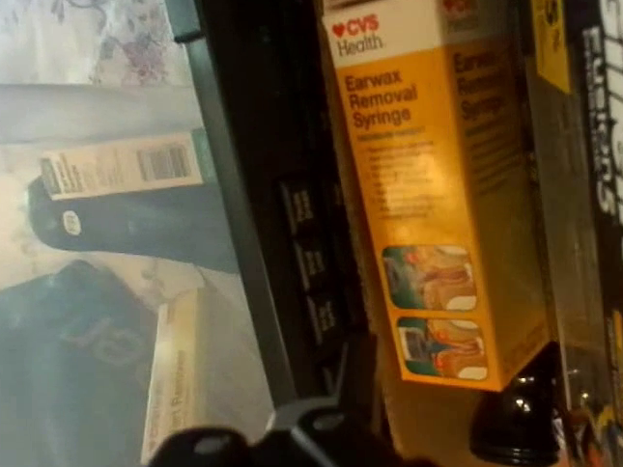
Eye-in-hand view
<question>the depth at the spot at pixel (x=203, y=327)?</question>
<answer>About 34.3cm.</answer>
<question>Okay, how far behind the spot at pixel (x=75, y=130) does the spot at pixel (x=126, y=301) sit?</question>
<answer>About 9.5cm.</answer>
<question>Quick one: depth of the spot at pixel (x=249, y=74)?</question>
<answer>About 23.0cm.</answer>
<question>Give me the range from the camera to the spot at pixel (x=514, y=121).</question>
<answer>About 22.3cm.</answer>
